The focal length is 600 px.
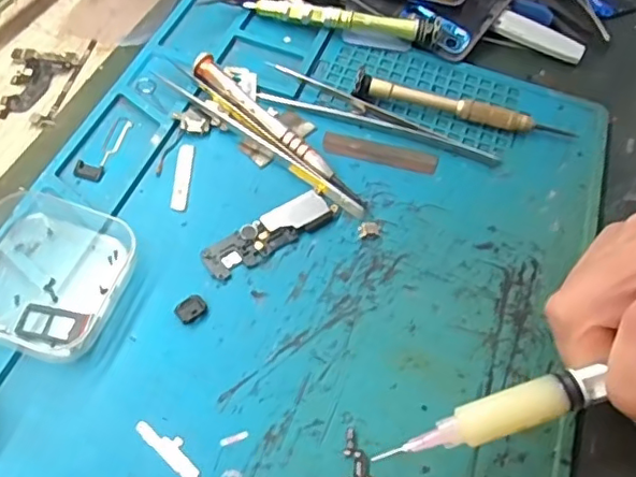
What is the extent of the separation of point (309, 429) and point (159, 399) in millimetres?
58

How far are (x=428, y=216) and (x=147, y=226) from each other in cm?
13.0

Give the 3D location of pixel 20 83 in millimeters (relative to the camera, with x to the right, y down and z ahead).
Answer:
(-157, -82, 307)

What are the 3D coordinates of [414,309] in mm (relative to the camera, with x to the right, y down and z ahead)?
(40, 30, 261)

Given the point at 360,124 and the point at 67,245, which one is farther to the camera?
the point at 360,124

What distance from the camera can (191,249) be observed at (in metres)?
0.26

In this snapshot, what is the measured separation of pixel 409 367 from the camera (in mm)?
246

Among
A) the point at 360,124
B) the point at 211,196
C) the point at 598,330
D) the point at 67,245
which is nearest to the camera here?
the point at 598,330

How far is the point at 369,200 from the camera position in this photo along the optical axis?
0.950 ft

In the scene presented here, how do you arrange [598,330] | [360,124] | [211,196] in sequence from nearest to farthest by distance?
[598,330], [211,196], [360,124]

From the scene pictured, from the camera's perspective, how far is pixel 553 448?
23.4cm

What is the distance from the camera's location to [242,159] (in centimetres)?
29.5

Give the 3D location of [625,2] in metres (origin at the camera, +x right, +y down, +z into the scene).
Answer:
(0.199, -0.153, 0.410)

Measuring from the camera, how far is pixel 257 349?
0.24m

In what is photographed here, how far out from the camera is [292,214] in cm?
27.6

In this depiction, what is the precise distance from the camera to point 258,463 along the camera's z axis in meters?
0.22

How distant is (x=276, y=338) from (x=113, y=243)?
0.08 meters

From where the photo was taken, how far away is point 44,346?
223 millimetres

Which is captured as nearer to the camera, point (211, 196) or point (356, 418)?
point (356, 418)

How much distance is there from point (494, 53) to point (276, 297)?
0.687 ft

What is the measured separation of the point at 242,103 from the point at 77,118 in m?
0.08

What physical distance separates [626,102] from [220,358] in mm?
268
